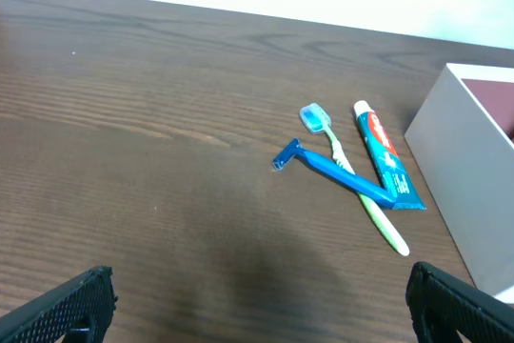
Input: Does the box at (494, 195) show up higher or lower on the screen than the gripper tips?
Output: Higher.
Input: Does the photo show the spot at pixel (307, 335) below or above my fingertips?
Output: Below.
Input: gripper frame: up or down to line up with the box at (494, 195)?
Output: Down.
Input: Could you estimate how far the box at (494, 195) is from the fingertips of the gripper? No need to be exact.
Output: 21 centimeters.
